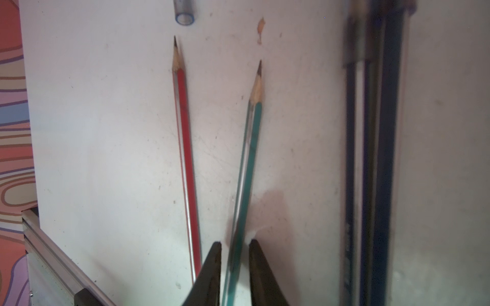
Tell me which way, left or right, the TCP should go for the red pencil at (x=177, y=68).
left

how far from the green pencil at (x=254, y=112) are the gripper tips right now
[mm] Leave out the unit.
71

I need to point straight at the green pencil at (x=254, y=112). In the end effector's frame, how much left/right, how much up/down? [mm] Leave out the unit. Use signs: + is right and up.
[8, 66]

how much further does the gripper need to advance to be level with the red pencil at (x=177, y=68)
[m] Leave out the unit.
0.053

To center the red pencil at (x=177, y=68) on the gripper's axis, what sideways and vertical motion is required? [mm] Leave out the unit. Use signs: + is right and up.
[-37, 84]

